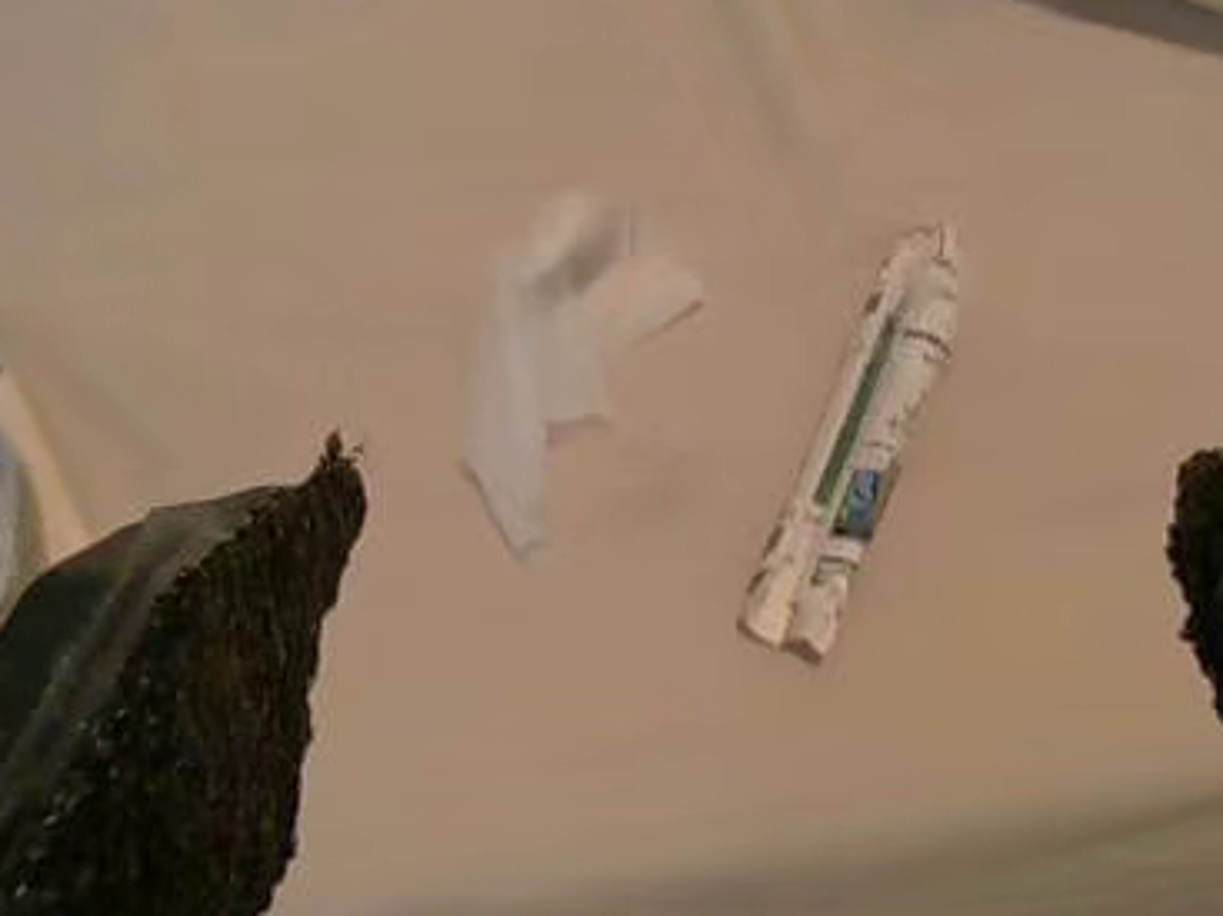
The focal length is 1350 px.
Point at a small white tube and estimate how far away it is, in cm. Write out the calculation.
Position in the image: (854, 434)
Endpoints: (824, 424), (901, 455)
Apparent size = √((901 - 824)² + (455 - 424)²) = 83 px
True size ≈ 2.5 cm
Distance = focal length · true size / apparent size = 1350 · 2.5 / 83 = 40.7 cm
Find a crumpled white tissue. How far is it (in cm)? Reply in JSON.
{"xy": [568, 331], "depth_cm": 43.2}
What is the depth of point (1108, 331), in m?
0.415
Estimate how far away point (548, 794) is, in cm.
36.3
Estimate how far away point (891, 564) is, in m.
0.383
